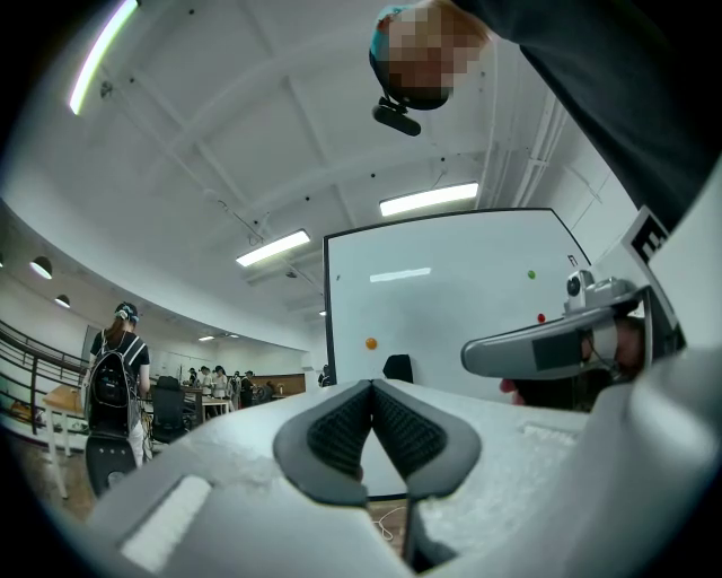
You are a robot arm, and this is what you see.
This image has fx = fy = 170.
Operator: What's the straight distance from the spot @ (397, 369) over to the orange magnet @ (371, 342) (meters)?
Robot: 0.10
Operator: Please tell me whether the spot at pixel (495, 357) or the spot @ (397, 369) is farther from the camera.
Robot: spot @ (397, 369)
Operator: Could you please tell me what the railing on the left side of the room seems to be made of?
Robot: Dark metal, it seems
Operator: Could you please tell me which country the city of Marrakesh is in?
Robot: Morocco
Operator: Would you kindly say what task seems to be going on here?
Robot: Using hand-held grippers near a whiteboard
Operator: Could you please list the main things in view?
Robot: Grippers, whiteboard, colourful round dots, ceiling lights, people, backpack, chairs, tables, railing
